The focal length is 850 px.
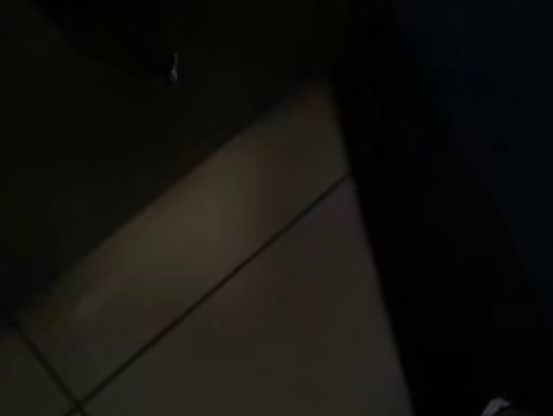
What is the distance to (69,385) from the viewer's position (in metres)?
0.645

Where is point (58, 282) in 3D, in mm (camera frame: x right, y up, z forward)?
(-163, -55, 658)

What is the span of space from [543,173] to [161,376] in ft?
1.056

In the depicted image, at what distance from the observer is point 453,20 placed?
629 mm

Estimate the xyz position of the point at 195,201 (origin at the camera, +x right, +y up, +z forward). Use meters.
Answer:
(-0.063, 0.007, 0.674)

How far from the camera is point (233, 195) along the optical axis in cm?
67.5

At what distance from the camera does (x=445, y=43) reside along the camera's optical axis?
0.634m

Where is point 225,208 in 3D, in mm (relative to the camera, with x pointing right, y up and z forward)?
(-40, 2, 673)

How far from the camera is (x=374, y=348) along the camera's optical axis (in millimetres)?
635

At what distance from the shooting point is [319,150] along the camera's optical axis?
69.0 centimetres

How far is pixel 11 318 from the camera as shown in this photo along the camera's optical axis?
0.651 m

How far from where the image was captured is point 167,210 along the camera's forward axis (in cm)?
67.2

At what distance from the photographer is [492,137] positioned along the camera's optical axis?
2.081 feet
